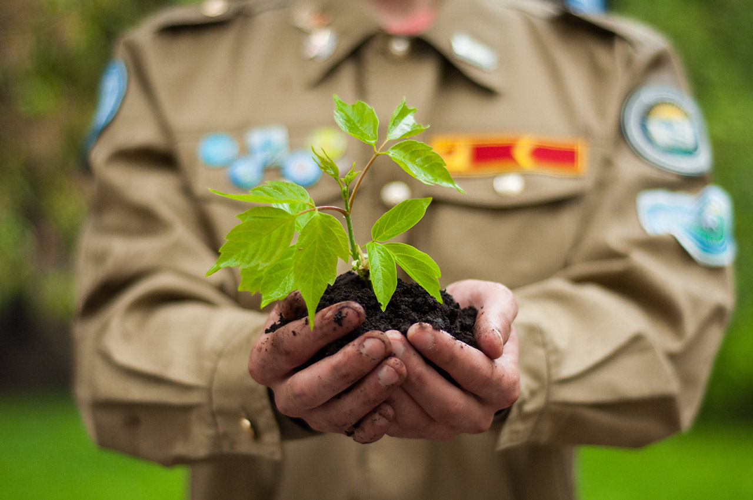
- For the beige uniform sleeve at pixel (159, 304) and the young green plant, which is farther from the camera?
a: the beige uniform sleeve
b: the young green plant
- a: the beige uniform sleeve
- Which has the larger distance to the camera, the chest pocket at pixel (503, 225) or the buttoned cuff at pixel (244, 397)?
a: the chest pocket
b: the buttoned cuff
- a: the chest pocket
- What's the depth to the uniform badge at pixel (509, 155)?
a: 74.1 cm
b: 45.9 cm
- a: 74.1 cm
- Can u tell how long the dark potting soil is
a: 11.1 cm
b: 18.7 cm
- a: 11.1 cm
